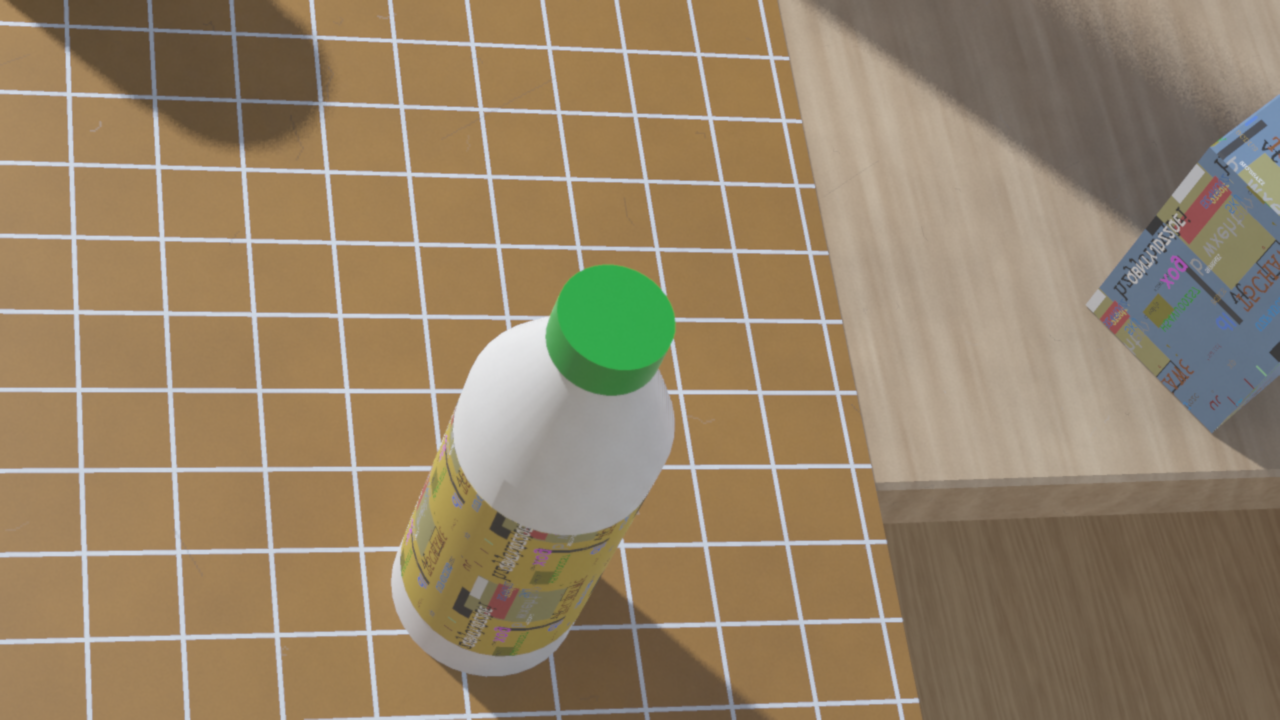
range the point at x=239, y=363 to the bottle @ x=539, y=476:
163 millimetres
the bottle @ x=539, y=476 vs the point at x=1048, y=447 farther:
The point at x=1048, y=447
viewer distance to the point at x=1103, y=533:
1583 millimetres
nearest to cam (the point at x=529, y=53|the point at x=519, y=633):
The point at x=519, y=633
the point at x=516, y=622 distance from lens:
695 millimetres
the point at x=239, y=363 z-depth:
758 millimetres
